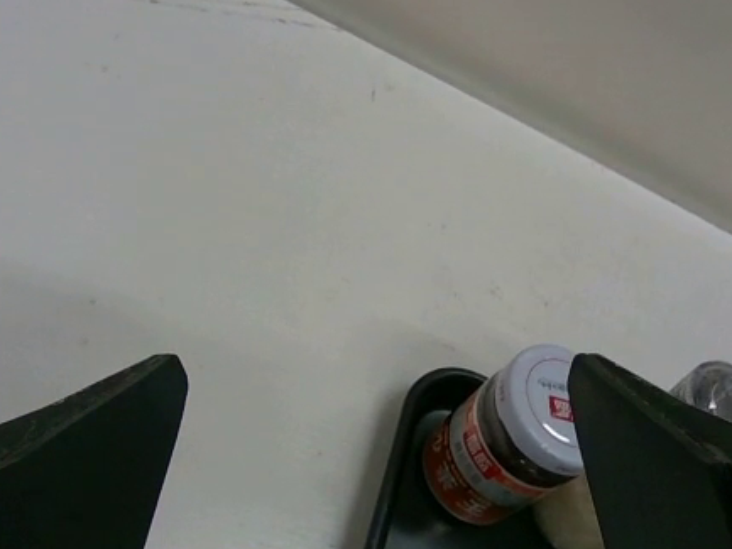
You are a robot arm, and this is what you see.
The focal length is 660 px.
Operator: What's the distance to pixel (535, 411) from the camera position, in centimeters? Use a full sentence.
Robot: The z-distance from the camera to pixel (535, 411) is 28.5 cm.
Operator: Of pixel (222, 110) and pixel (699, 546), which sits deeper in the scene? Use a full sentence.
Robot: Comparing pixel (222, 110) with pixel (699, 546), the object at greater depth is pixel (222, 110).
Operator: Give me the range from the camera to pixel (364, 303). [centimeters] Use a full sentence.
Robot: In camera coordinates, pixel (364, 303) has a depth of 40.8 cm.
